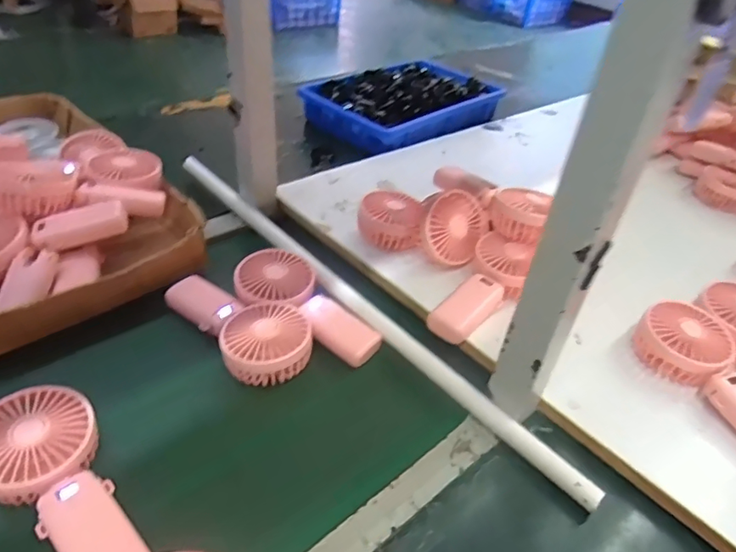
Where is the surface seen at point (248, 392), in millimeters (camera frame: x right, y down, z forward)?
(-123, 120, 541)

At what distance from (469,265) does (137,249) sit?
424 mm

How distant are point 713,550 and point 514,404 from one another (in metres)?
0.187

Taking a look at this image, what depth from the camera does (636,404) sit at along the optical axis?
0.501 m

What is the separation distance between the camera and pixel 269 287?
573mm

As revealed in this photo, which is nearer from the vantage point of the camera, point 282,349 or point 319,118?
point 282,349

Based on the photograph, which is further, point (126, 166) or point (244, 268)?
point (126, 166)

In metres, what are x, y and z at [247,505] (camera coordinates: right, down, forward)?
(-0.114, 0.216, 0.497)

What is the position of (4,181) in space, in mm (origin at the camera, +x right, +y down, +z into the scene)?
(-407, -106, 598)

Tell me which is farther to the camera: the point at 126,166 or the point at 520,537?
the point at 126,166

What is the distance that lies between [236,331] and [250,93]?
29.0 cm

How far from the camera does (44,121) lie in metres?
0.850

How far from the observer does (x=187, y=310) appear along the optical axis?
568 mm

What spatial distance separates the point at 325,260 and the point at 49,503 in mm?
395

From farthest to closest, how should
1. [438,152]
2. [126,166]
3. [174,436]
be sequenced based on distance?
[438,152] → [126,166] → [174,436]

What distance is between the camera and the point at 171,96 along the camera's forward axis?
2447 mm

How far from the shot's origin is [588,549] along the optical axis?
423mm

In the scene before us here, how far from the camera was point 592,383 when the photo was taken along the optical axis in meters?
0.518

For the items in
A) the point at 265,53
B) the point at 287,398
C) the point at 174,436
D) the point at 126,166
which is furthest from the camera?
the point at 126,166

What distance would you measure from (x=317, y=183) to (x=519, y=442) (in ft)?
1.513

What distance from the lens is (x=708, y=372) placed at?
1.646 feet

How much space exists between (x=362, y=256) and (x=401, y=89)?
1.659 feet

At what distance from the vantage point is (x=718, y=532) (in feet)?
1.335
